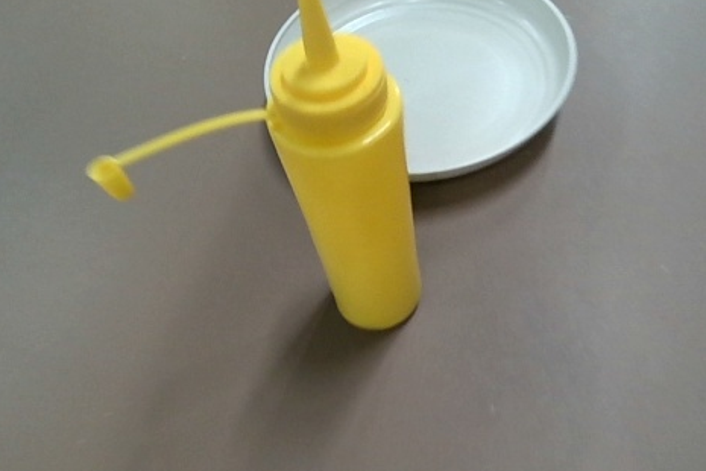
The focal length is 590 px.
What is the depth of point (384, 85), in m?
0.192
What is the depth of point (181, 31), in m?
0.446
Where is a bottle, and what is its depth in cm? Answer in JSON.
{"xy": [336, 125], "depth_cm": 18.6}
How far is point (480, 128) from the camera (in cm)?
36.5
